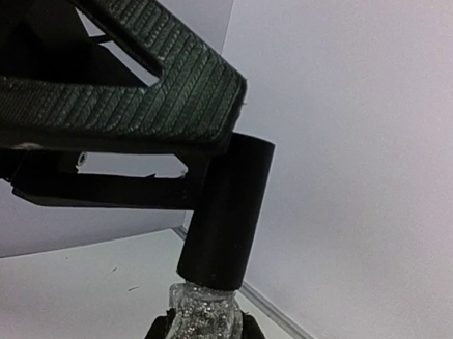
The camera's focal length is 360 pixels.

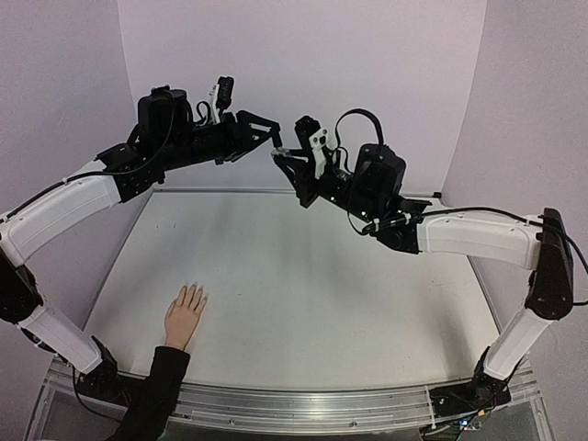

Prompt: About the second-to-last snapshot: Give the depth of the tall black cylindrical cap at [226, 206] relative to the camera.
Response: Approx. 3in.

